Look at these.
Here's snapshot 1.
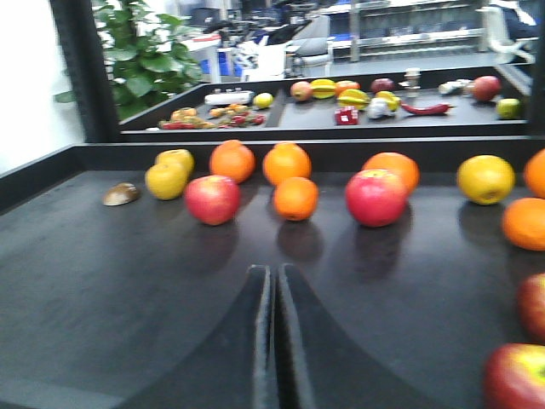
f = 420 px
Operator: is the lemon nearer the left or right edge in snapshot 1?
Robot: right
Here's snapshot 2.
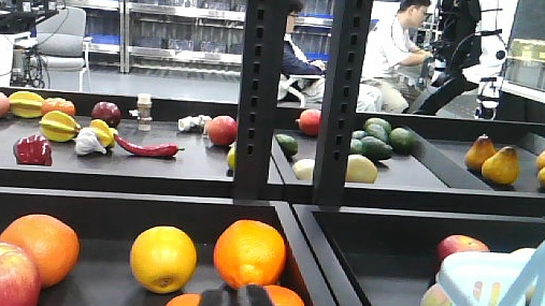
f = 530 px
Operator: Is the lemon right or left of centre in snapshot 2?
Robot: left
